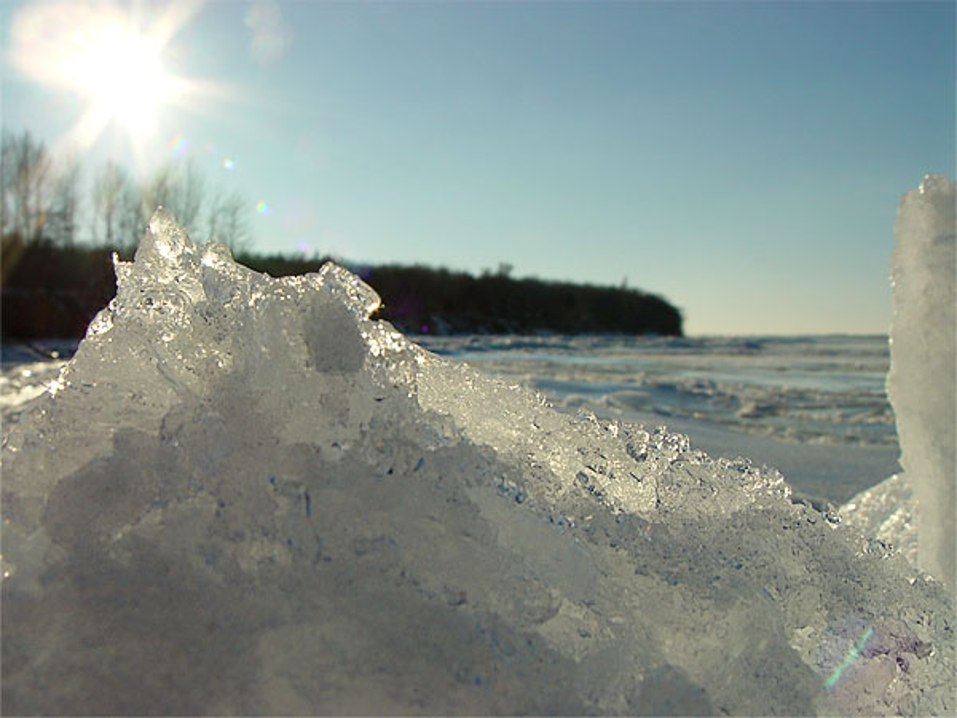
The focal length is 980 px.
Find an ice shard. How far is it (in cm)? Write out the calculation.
Pixel: (925, 367)
Edge pixels: (922, 182), (954, 594)
Size in pixels = √((954 - 922)² + (594 - 182)²) = 413 px
Real size ≈ 30.0 cm
Depth = focal length × real size / size in pixels = 980 × 30.0 / 413 = 71.2 cm
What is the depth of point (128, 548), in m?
0.375
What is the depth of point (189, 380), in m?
0.414
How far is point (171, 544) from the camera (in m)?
0.375
